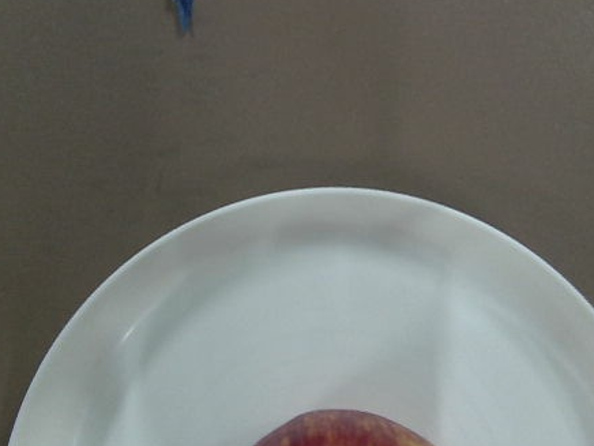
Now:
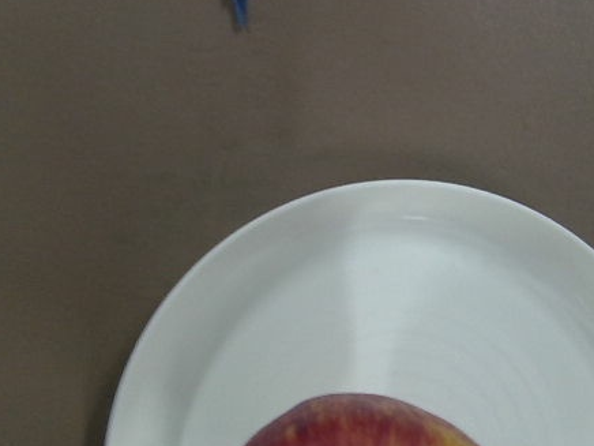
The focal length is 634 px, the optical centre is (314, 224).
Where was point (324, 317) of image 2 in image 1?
[262, 336]
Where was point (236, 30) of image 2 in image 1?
[180, 34]
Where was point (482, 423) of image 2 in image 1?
out of view
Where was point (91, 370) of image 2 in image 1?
[16, 387]
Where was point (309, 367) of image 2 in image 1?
[244, 391]
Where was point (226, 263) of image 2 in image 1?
[150, 274]
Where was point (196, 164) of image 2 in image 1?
[134, 171]
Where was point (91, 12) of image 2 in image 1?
[34, 18]
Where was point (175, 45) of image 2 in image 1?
[116, 50]
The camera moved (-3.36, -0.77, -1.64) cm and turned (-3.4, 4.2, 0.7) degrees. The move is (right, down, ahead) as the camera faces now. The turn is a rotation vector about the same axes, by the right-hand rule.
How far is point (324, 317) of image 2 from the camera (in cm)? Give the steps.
Same point in image 1: (262, 336)
Lens distortion: small
With the camera's turn undone = (262, 336) rotated by (3.4, -4.2, -0.7) degrees = (217, 299)
Disparity in x = 217 - 324 = -107 px
Pixels from centre = 217 - 314 = -97 px
Depth = (focal length * move right - pixels from centre * move ahead) / disparity = (634 * (-3.36) - (-97) * (-1.64)) / (-107) = (-2130.24 - 159.08) / (-107) = -2289.32 / (-107) = 21.4 cm
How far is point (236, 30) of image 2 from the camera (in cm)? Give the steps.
Same point in image 1: (180, 34)
Lens distortion: small
With the camera's turn undone = (180, 34) rotated by (3.4, -4.2, -0.7) degrees = (125, -10)
Disparity in x = 125 - 236 = -111 px
Pixels from centre = 125 - 314 = -189 px
Depth = (focal length * move right - pixels from centre * move ahead) / disparity = (634 * (-3.36) - (-189) * (-1.64)) / (-111) = (-2130.24 - 309.96) / (-111) = -2440.2 / (-111) = 22.0 cm
